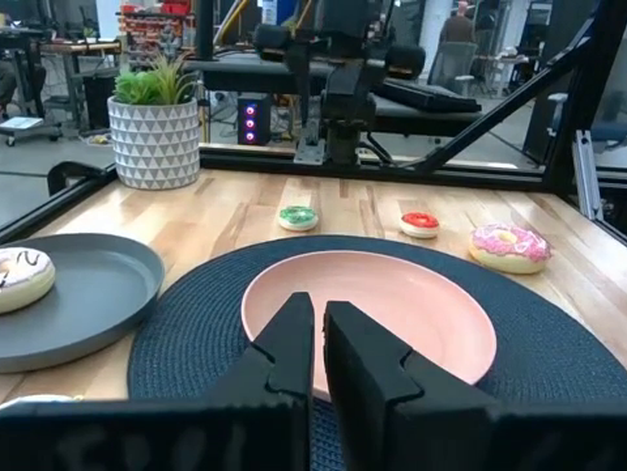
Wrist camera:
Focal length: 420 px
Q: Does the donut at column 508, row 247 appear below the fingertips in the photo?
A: no
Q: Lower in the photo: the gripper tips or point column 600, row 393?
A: point column 600, row 393
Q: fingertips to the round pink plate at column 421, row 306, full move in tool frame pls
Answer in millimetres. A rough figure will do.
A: 113 right / 132 down / 243 forward
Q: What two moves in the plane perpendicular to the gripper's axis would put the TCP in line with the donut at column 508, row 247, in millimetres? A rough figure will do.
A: 244 right / 117 down
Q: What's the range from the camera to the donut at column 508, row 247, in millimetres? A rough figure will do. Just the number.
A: 479
